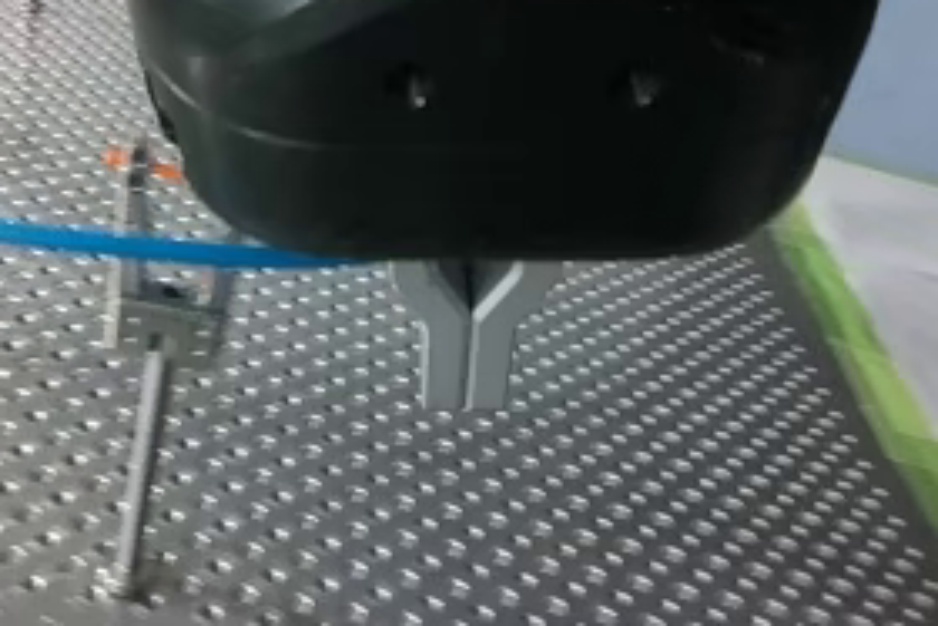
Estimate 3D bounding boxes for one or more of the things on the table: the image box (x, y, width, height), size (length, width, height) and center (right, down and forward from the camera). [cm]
1. metal post: [114, 338, 57, 261], [1.1, 0.8, 10.3], [-10.4, 5.4, 31.6] cm

